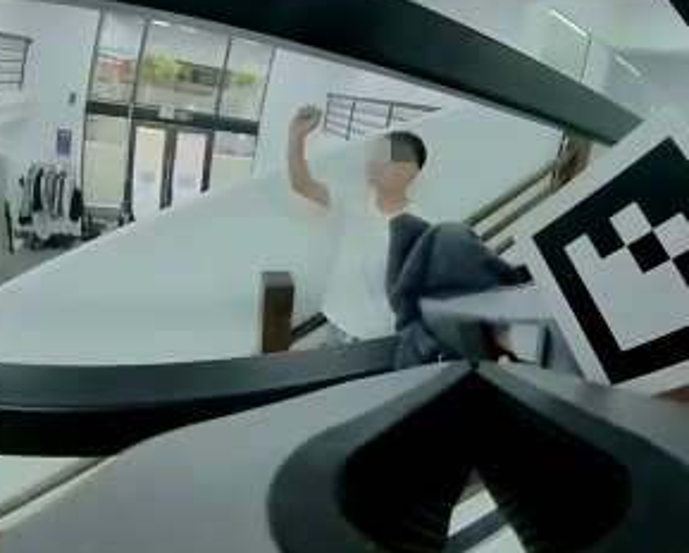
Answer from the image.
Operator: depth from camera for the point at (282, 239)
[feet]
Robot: Approximately 5.9 feet.
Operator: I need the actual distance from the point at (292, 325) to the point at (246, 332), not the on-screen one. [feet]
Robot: Approximately 0.7 feet.
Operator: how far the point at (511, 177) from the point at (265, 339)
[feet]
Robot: Approximately 5.7 feet.
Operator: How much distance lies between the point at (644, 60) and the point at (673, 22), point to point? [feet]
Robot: Approximately 2.0 feet.
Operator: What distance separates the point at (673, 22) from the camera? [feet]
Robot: Approximately 7.0 feet.
